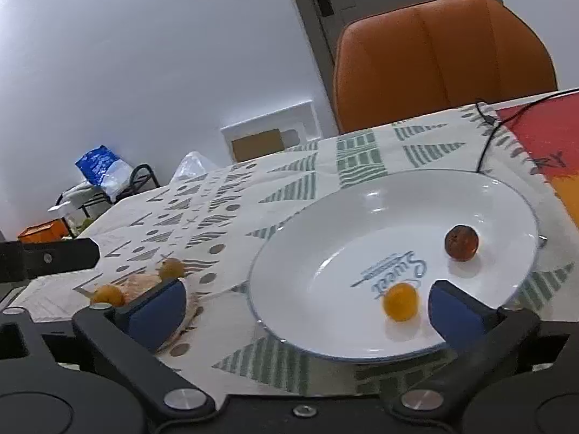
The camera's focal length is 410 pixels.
Input: Give your best guess for how wide the round kumquat at (400, 301) is. Tell me briefly.
Output: Best guess: 24 millimetres.
Input: Which object, the round kumquat at (400, 301) or the plate at (320, 241), has more distance to the camera? Tell me briefly.
Output: Looks like the plate.
